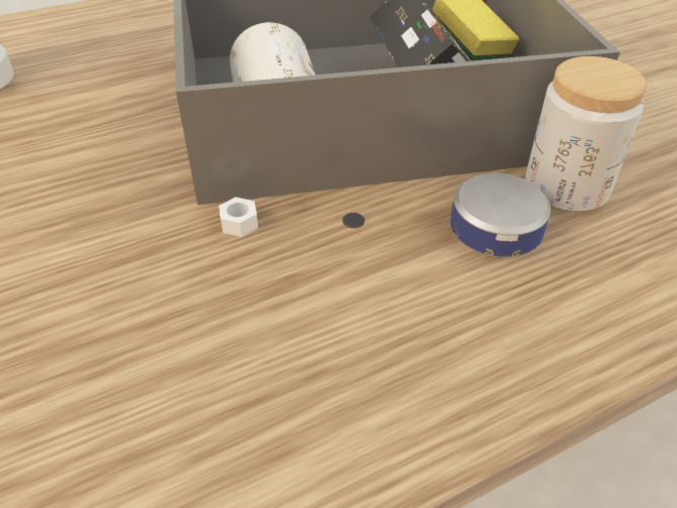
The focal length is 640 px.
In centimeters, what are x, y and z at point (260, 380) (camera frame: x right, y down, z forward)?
(-5.7, 9.2, 46.9)

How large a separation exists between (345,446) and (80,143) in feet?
1.482

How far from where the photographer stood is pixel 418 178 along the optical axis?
64.4cm

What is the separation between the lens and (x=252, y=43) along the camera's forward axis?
0.669 m

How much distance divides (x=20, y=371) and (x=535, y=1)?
63.1 cm

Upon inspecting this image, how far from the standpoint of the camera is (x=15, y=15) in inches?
36.11

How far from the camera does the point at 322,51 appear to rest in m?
0.836

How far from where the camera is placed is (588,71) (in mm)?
556

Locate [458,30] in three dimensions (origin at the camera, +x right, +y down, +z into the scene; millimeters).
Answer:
(137, -254, 732)

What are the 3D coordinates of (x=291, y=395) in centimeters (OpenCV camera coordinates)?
(-3.3, 10.1, 46.0)

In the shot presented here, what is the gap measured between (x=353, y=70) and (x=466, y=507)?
3.199 feet

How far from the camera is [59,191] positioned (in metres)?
0.629

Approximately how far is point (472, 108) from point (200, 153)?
254mm

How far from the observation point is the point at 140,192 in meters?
0.628

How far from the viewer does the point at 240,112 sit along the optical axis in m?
0.555

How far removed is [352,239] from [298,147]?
0.322ft

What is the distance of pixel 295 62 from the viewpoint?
0.639m
